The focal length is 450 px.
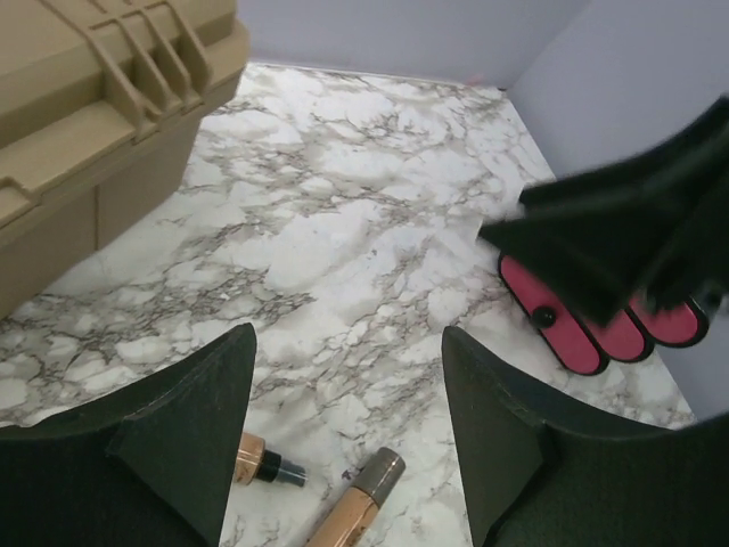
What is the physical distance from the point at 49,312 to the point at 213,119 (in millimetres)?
270

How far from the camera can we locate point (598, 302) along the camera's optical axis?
8.61 inches

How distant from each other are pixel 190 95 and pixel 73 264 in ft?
0.620

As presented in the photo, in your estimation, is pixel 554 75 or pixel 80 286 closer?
pixel 80 286

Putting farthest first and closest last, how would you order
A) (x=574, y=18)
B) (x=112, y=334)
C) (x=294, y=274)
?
(x=574, y=18)
(x=294, y=274)
(x=112, y=334)

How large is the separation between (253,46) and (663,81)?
24.02 inches

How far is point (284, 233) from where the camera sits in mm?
480

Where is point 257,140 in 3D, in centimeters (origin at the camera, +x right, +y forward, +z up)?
(-12.8, 51.9, 16.1)

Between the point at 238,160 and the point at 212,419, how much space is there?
432 millimetres

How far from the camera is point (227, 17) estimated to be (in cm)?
27.2

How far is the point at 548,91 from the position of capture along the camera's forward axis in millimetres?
827

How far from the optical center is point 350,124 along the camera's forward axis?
1.995ft

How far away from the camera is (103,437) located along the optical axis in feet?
0.213

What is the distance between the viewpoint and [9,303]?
1.025 ft

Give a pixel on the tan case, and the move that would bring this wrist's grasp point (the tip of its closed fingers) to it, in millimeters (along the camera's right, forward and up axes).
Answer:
(91,114), offset (-134, 76, 103)

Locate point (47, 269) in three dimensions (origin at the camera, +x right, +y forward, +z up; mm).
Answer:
(-235, 323, 7)

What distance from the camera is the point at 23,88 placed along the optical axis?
0.192 m

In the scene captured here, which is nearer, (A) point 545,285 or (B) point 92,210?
(A) point 545,285
